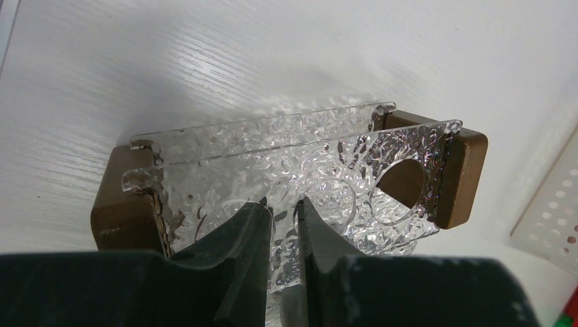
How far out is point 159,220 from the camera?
109 millimetres

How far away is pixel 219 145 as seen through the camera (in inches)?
6.76

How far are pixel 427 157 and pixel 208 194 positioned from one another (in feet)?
0.381

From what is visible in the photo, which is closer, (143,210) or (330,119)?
(143,210)

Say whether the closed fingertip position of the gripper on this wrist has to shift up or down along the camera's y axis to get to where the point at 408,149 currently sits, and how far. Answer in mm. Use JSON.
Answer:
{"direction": "up", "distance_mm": 25}

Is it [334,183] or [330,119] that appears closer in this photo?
[334,183]

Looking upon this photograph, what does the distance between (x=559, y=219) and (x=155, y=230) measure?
0.433 m

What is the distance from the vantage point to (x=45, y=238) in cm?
15.8

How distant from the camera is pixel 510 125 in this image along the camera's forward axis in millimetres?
300

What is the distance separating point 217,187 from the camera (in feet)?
0.390

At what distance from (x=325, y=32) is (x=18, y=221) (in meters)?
0.199

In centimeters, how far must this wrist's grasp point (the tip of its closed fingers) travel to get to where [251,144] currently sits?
4.7

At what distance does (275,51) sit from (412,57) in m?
0.109

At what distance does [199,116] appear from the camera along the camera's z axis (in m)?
0.170

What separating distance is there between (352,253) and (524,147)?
350mm

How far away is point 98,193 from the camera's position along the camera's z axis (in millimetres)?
109

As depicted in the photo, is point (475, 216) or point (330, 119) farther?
point (475, 216)

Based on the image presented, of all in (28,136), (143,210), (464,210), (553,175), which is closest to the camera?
(143,210)

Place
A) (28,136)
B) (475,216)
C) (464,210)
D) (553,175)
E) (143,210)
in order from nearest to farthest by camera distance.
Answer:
(143,210)
(28,136)
(464,210)
(475,216)
(553,175)

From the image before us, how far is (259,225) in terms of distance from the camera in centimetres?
10.9

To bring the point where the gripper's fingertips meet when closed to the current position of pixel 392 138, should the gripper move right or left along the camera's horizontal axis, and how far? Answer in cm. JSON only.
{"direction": "right", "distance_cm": 5.4}

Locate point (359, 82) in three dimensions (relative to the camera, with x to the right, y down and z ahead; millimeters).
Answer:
(47, -59, 208)

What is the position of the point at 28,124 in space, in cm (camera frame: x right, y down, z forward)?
(-12.5, -2.0, 13.9)

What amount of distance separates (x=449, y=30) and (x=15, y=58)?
267 mm

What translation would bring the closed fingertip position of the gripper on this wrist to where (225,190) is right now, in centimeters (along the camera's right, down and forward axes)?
(-2.3, -0.7, -2.9)

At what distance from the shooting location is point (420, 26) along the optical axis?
0.213 m

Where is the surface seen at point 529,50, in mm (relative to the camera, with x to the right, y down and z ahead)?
(221, -109, 273)
